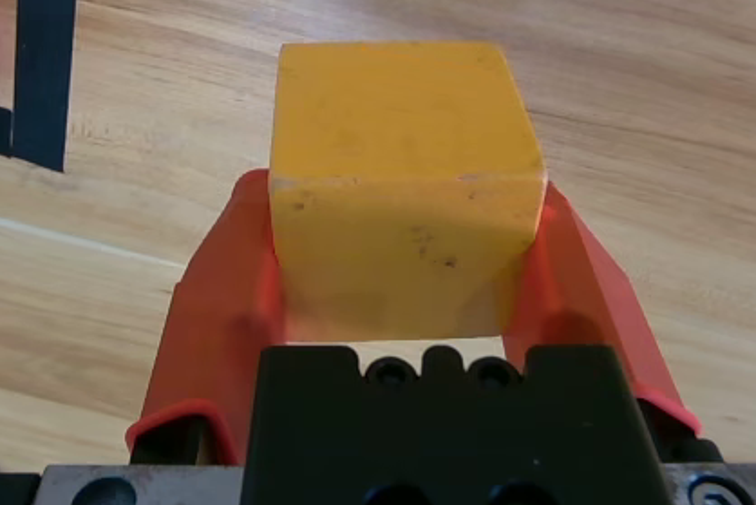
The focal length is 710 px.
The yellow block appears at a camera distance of 10.9 cm.
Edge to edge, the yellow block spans 4.2 cm.
